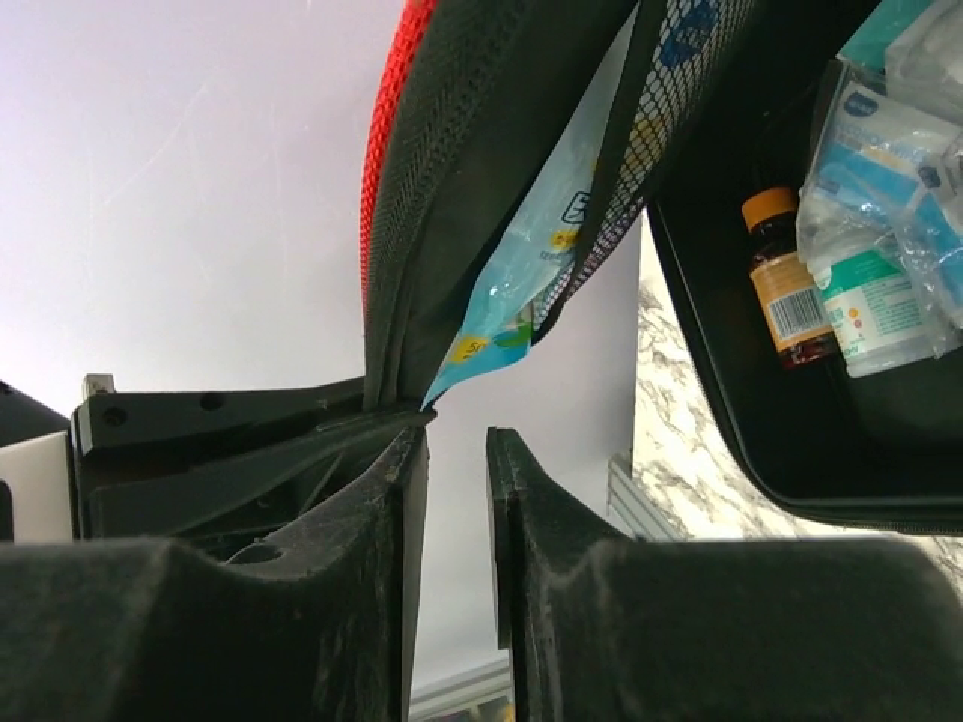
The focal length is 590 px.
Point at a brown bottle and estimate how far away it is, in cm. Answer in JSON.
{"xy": [790, 301], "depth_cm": 31.9}
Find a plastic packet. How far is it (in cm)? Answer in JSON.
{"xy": [533, 254], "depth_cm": 18.3}
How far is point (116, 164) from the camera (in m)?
0.449
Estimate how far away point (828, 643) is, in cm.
3.1
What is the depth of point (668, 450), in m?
0.581
